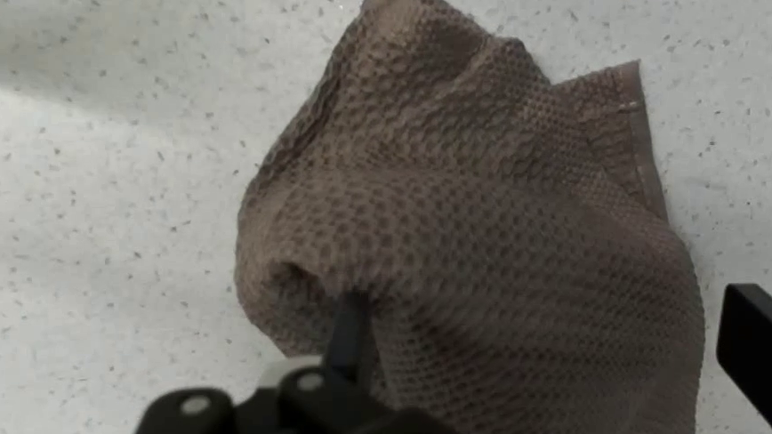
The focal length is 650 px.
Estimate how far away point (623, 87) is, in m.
0.24
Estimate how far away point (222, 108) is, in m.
0.24
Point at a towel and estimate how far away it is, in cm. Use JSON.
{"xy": [455, 195], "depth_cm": 19.6}
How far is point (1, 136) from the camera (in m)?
0.25
